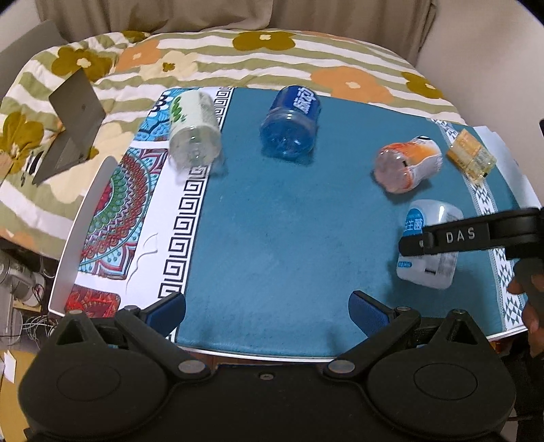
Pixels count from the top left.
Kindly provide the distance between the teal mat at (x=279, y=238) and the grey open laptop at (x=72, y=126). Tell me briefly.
About 62.4 centimeters apart.
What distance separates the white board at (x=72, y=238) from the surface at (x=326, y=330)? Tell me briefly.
Approximately 26.5 centimeters.
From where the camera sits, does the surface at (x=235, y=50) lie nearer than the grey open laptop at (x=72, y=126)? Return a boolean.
False
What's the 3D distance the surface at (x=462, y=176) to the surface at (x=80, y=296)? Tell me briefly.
Just about 54.5 centimeters.
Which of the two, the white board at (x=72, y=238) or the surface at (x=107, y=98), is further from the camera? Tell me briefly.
Probably the surface at (x=107, y=98).
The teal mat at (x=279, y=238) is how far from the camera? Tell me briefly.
Its depth is about 25.3 centimeters.
